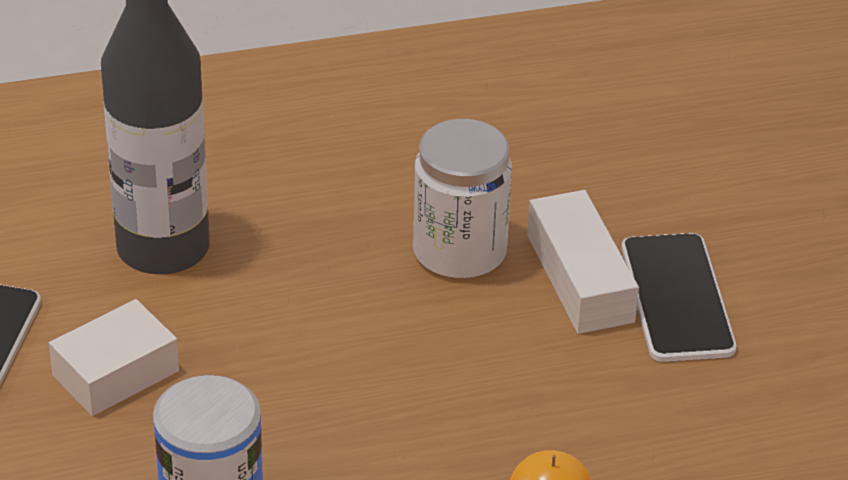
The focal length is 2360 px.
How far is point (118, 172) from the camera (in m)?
1.841
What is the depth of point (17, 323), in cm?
183.8
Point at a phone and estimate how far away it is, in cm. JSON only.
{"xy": [678, 297], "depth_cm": 187.8}
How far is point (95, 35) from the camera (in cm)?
318.0
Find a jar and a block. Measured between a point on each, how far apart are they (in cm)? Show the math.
Jar: at (462, 198), depth ≈ 183.7 cm
Block: at (582, 261), depth ≈ 186.1 cm
Offset across the image ≈ 10.7 cm
Depth offset = 186.1 − 183.7 = 2.4 cm
Total distance = √(offset across the image² + depth offset²) = √(10.7² + 2.4²) = 11.0 cm
